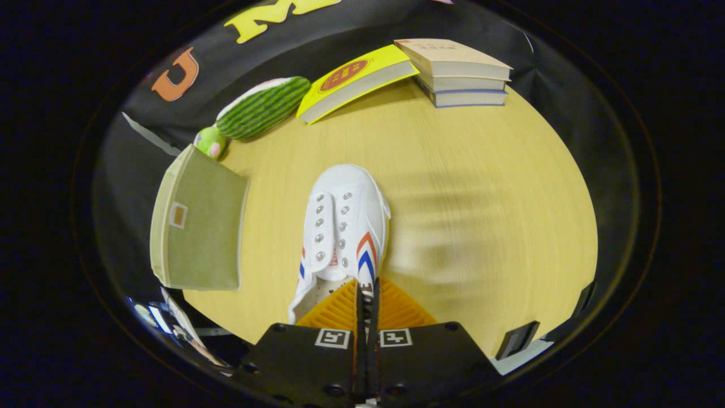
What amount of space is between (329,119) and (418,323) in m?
0.407

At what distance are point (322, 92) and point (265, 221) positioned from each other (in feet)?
1.054

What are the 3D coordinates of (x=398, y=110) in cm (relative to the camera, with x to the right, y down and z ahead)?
(6.1, -21.6, 31.1)

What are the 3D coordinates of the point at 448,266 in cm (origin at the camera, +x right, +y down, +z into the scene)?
(9.9, 8.4, 19.7)

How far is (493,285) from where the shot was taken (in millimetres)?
167

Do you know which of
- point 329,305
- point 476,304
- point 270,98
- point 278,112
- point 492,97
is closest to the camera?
point 329,305

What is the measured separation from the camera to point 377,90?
13.84 inches

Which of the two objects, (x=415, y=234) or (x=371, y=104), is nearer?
(x=415, y=234)

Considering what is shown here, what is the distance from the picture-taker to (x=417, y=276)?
0.656 ft

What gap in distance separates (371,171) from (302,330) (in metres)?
0.249

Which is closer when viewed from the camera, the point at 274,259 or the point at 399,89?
the point at 274,259

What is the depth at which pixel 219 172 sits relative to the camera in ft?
0.842

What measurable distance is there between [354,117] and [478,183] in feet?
0.902

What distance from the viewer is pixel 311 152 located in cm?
32.0

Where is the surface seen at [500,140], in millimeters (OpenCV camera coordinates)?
(227, -127, 227)

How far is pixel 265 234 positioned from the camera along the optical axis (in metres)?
0.279

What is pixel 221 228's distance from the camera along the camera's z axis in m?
0.253

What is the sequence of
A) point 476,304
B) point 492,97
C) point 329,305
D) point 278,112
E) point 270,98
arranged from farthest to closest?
point 278,112 → point 270,98 → point 492,97 → point 476,304 → point 329,305

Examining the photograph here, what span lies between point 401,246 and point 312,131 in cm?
31.1

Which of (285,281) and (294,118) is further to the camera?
(294,118)

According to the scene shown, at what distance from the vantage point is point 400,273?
0.206m

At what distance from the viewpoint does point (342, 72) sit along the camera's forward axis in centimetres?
29.7

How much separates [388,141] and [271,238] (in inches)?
10.72
